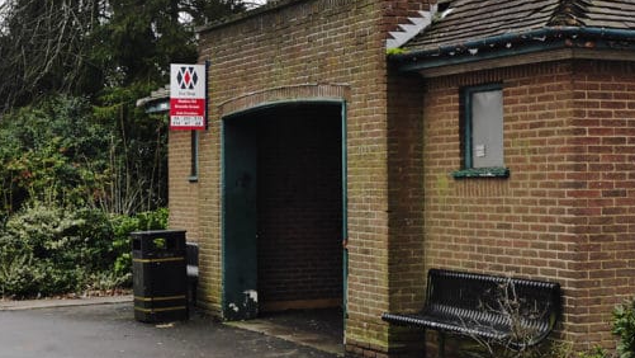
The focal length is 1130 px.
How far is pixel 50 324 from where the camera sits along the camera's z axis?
47.9ft

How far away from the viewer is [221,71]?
1462 cm

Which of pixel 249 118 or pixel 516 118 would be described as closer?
pixel 516 118

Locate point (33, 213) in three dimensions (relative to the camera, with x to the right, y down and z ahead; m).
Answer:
(-4.74, 0.58, 18.95)

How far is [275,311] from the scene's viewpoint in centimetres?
1542

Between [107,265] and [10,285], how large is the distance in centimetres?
182

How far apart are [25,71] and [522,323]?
1933 centimetres

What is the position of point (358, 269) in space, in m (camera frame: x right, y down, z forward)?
(0.42, 0.93, 11.65)

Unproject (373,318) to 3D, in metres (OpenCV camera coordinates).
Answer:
(0.56, 1.39, 11.35)

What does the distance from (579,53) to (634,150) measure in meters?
1.02

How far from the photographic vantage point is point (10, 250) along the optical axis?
18.4 meters

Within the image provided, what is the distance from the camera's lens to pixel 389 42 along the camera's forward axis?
11033 millimetres

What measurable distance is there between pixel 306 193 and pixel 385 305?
15.1 ft

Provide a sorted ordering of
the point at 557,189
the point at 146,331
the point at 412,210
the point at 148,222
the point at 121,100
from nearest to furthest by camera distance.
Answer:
the point at 557,189
the point at 412,210
the point at 146,331
the point at 148,222
the point at 121,100

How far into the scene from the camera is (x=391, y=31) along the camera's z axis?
11051 millimetres

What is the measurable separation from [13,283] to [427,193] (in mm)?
8782

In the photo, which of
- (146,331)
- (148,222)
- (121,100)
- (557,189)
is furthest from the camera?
(121,100)

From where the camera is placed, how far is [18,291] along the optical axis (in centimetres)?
1773

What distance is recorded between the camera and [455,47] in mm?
10061

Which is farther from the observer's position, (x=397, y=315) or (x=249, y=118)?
(x=249, y=118)

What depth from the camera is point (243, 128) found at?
14684 millimetres

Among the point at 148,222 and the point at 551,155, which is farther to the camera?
the point at 148,222

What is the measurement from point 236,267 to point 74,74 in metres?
12.7
